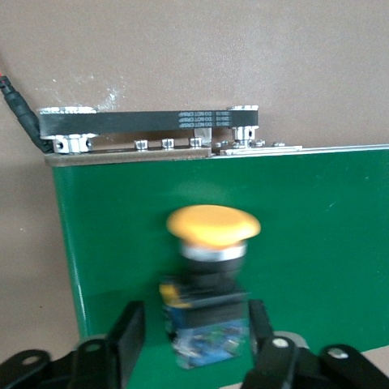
Gripper vs the orange-capped button at <212, 226> in the camera picture: move up or move down to point straight at it? Use a full sentence. In the wrist camera frame, the gripper points at the orange-capped button at <212, 226> by going up.
What depth would a depth sensor at the camera report for the orange-capped button at <212, 226> (mm)? Use a full sentence. The range from the camera to the orange-capped button at <212, 226> is 159 mm.
